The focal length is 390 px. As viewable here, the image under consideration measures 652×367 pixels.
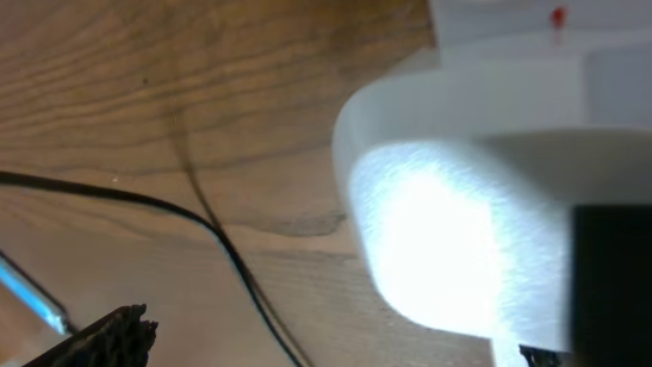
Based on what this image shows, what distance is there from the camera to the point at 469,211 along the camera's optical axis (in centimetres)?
5.6

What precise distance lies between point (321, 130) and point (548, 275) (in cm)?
9.0

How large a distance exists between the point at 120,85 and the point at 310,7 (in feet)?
0.350

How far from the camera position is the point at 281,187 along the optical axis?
15.7 centimetres

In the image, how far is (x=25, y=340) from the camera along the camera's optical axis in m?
0.652

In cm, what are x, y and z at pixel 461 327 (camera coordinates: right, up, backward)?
(2.4, -2.6, -7.0)

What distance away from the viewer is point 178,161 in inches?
7.16

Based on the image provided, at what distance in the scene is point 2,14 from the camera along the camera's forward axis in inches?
7.45

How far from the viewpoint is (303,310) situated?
0.642ft

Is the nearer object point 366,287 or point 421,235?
point 421,235

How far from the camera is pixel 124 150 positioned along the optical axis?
0.200 meters

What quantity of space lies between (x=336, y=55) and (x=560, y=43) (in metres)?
0.065

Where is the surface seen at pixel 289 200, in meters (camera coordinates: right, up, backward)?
(-0.015, -0.007, -0.159)

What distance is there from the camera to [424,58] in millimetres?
105

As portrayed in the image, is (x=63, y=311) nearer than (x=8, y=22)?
No

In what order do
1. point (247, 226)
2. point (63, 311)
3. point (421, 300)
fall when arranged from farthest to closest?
point (63, 311) → point (247, 226) → point (421, 300)

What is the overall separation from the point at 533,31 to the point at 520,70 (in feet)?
0.076

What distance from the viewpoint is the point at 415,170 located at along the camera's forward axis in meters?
0.057

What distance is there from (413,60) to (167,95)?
0.106 metres

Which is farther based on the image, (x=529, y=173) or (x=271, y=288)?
(x=271, y=288)

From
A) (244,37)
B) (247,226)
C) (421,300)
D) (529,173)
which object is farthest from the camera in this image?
(247,226)

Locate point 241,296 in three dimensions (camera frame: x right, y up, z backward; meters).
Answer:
(-0.048, -0.064, -0.218)

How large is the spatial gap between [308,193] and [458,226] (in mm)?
97
